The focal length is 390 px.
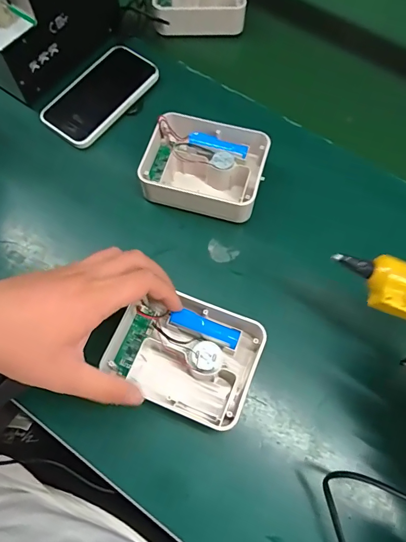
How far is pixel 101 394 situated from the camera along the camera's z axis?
0.301 m

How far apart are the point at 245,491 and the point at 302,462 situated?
0.056 metres

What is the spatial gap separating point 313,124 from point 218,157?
25.6 cm

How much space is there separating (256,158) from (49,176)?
0.245 metres

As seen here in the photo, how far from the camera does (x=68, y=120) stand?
55.6 centimetres

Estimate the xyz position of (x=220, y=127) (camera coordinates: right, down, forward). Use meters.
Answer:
(0.020, -0.161, 0.441)

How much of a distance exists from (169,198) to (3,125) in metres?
0.250

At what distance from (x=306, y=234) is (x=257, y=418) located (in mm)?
235

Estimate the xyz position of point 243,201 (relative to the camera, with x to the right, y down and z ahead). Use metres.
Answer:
(0.041, -0.071, 0.401)

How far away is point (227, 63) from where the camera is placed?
58.8cm

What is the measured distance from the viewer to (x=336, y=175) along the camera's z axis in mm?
485

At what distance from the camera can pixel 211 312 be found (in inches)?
14.44

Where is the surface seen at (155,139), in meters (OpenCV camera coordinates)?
(-0.053, -0.148, 0.441)

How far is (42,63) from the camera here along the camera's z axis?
47.2 cm

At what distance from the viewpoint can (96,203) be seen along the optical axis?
0.451 m

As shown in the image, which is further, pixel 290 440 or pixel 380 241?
pixel 380 241

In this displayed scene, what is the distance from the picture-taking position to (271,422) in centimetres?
36.3

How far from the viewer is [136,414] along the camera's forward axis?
1.175 ft

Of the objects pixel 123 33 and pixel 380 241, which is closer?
pixel 380 241

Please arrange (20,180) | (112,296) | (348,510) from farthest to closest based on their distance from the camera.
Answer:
(20,180) → (348,510) → (112,296)

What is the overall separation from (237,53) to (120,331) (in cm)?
45.2

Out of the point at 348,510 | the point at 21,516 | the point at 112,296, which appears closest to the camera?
the point at 112,296

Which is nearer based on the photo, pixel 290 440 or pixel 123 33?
pixel 290 440
